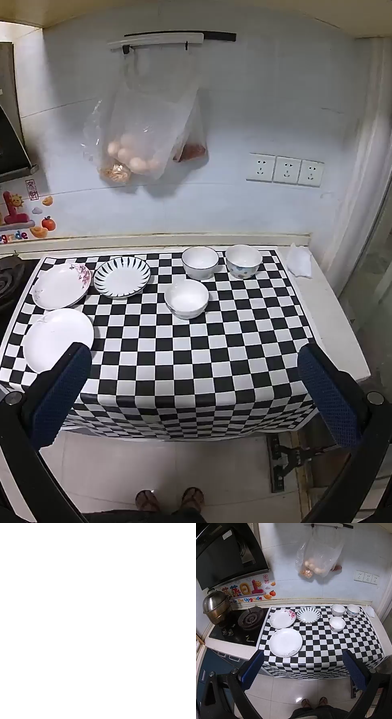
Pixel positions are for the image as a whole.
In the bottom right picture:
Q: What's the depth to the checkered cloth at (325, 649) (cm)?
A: 52.4
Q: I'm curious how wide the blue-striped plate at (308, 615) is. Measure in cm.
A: 17.9
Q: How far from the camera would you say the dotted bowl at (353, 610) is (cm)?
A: 67.4
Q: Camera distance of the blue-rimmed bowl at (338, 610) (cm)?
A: 68.1
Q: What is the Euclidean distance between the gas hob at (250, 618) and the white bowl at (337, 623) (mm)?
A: 669
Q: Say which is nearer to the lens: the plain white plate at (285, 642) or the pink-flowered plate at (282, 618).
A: plain white plate
